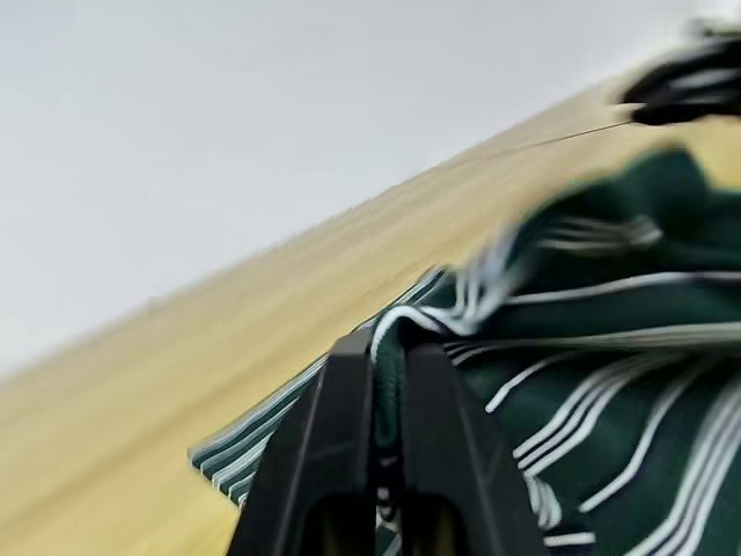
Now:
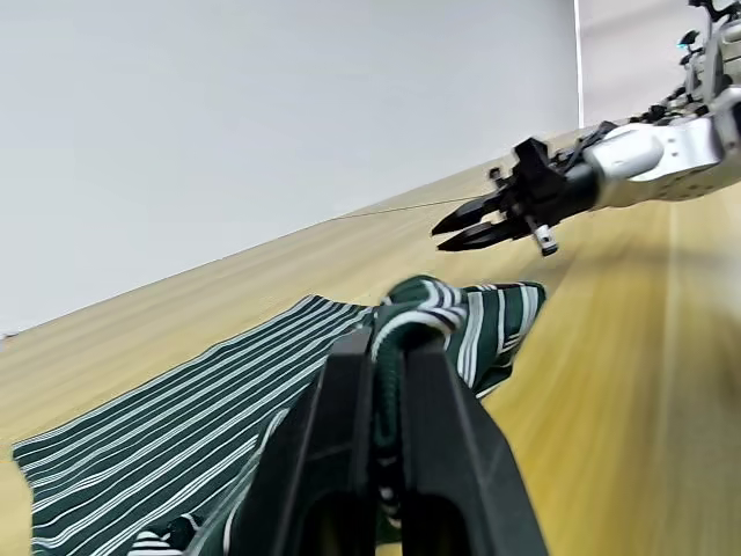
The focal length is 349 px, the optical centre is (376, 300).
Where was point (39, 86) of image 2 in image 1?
[157, 52]
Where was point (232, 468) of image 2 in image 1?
hidden
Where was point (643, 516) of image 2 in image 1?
out of view
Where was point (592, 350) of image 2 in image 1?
out of view
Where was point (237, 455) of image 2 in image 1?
hidden
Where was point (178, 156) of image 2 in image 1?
[285, 114]
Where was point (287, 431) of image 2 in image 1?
on the gripper
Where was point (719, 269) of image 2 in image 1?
out of view
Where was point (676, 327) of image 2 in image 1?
out of view
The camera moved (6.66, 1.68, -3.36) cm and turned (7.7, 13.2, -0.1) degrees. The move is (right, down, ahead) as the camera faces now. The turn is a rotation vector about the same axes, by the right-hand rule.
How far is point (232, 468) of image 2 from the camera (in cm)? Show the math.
Same point in image 1: hidden, so can't triangulate
Estimated depth: about 21.6 cm
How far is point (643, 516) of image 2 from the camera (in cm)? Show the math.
Same point in image 1: out of view, so can't triangulate
Estimated depth: about 14.5 cm
